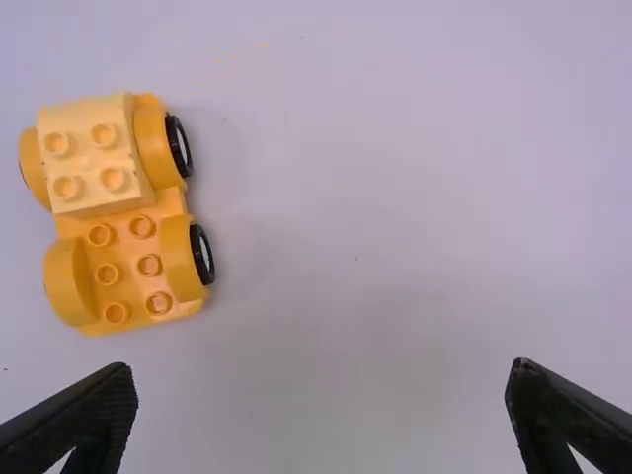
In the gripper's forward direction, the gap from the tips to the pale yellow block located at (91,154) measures 0.068 m.
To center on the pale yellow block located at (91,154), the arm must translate left.
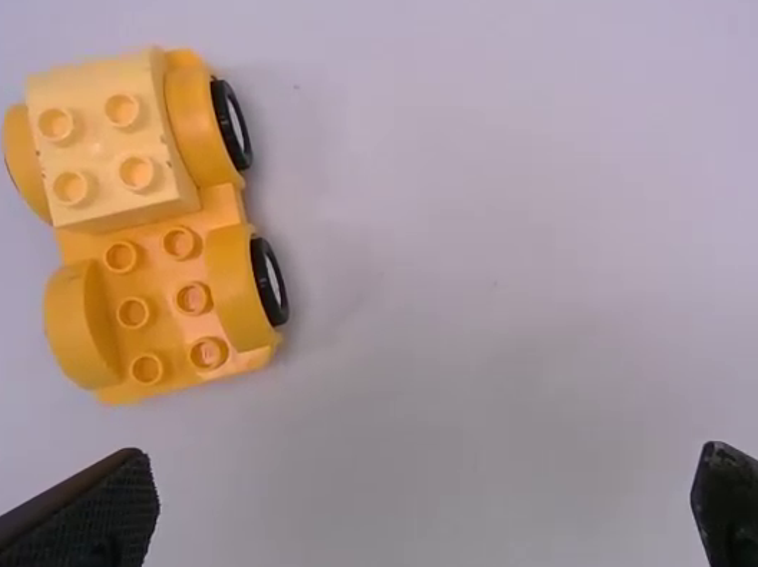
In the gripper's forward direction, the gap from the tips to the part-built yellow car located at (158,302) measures 0.065 m.
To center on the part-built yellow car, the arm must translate left.
